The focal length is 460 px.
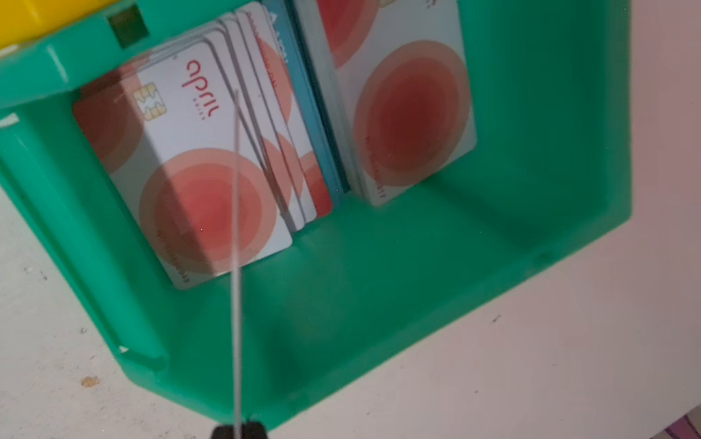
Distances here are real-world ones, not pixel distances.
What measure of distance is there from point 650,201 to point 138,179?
29.7cm

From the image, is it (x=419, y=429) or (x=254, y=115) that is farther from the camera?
(x=419, y=429)

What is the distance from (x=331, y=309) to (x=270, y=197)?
0.157 ft

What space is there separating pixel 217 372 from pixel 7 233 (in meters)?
0.098

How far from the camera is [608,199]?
0.169 m

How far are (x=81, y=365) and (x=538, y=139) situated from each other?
206mm

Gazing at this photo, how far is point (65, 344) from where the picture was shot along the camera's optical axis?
183 millimetres

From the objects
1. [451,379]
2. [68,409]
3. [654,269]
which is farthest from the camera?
[654,269]

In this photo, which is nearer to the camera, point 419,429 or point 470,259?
point 470,259

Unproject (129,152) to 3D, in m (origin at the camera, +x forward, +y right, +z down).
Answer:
(0.154, -0.081, -0.023)

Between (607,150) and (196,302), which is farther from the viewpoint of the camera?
(196,302)

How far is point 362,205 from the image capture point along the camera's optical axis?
202mm

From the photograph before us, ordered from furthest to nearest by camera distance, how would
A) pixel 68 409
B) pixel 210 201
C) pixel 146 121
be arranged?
1. pixel 68 409
2. pixel 210 201
3. pixel 146 121

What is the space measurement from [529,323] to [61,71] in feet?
0.981

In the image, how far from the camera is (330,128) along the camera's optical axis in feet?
0.619

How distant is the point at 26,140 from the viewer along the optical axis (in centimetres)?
10.8

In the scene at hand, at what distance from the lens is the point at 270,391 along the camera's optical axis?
0.478ft

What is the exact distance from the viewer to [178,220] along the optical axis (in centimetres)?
17.3

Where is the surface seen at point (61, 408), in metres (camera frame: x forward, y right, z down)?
(0.194, -0.134, 0.083)

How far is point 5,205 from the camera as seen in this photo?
15.1 cm

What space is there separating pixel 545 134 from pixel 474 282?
55mm

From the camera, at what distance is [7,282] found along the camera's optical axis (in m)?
0.162

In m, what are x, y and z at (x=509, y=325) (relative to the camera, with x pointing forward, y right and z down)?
(0.309, 0.090, 0.058)
